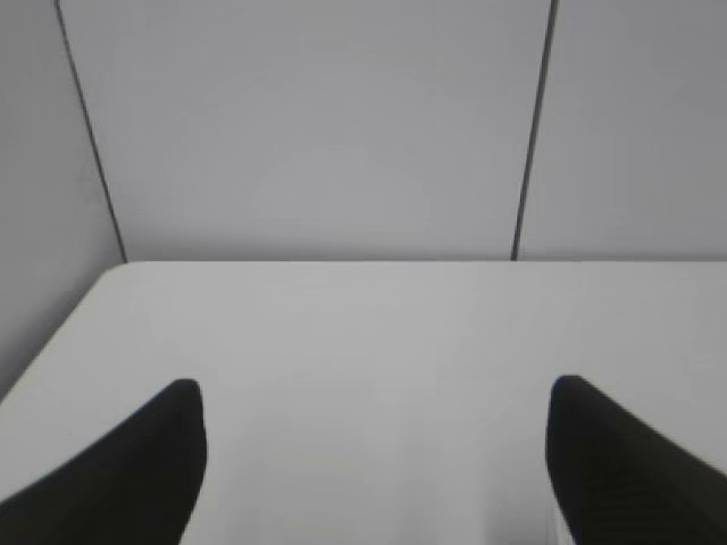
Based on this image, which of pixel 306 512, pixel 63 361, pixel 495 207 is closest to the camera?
pixel 306 512

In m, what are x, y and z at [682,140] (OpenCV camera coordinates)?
(0.275, -0.098, 0.488)

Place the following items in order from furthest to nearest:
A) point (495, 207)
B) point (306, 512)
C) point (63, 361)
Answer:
point (495, 207), point (63, 361), point (306, 512)

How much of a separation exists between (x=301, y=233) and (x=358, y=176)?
83mm

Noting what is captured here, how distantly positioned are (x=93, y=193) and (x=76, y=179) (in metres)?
0.026

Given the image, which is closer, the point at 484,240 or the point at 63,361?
the point at 63,361

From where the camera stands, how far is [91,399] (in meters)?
0.386

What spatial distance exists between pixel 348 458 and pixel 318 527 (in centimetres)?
4.5

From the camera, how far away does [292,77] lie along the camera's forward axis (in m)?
0.466

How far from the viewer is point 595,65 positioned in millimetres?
455

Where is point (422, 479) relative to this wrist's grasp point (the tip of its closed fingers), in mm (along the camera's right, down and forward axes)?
(31, 94, 201)

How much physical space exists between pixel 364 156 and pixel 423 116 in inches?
2.48

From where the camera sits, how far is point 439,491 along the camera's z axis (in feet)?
1.029

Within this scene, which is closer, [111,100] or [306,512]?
[306,512]

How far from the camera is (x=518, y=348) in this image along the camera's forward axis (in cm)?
40.9

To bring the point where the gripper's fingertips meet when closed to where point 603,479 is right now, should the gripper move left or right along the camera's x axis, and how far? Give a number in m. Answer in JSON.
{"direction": "right", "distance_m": 0.038}

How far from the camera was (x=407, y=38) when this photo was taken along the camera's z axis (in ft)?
1.468

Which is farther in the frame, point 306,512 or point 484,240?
point 484,240

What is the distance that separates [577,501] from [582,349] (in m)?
0.325

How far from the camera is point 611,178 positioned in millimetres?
511

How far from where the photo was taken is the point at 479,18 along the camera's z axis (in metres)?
0.439

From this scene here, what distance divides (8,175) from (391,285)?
32.0 centimetres

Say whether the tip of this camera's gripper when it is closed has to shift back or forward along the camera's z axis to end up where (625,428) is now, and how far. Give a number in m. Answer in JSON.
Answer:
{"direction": "back", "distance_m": 0.026}

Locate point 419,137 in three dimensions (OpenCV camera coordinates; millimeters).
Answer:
(49, -102, 492)

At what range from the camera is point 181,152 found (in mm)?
506

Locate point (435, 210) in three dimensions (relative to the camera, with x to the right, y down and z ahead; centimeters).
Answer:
(6.9, -4.1, 53.2)

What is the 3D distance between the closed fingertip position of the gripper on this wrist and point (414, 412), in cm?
25.3
